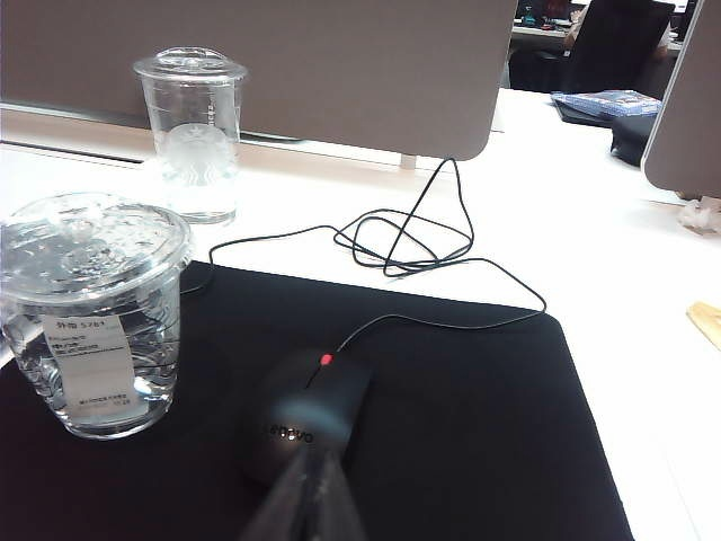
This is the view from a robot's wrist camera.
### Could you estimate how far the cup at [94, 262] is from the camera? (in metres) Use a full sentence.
In camera coordinates, the cup at [94, 262] has a depth of 0.227 m.

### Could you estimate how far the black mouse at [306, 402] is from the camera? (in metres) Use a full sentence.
In camera coordinates, the black mouse at [306, 402] has a depth of 0.270 m.

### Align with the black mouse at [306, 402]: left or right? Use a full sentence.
Horizontally, the black mouse at [306, 402] is offset from the gripper to the left.

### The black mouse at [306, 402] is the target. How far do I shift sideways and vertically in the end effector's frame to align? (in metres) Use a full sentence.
The in-plane displacement from the gripper axis to the black mouse at [306, 402] amounts to 0.025 m left and 0.119 m down.

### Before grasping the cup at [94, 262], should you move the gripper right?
nope

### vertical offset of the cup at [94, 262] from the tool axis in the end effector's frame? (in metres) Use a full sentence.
The up/down offset of the cup at [94, 262] from the tool axis, in the tool frame, is 0.034 m down.

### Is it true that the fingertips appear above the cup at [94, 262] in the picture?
Nope.

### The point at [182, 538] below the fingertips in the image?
Yep.

